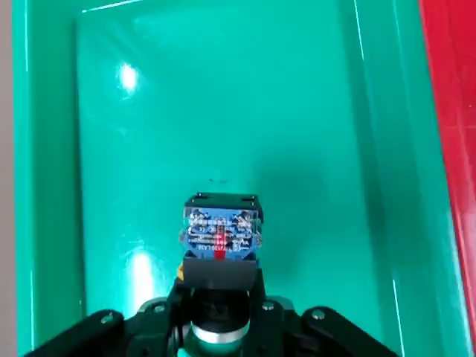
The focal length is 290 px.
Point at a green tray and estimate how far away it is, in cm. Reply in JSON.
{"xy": [296, 103], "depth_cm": 19.7}
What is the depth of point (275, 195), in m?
0.194
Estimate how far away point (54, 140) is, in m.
0.202
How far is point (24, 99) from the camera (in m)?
0.192
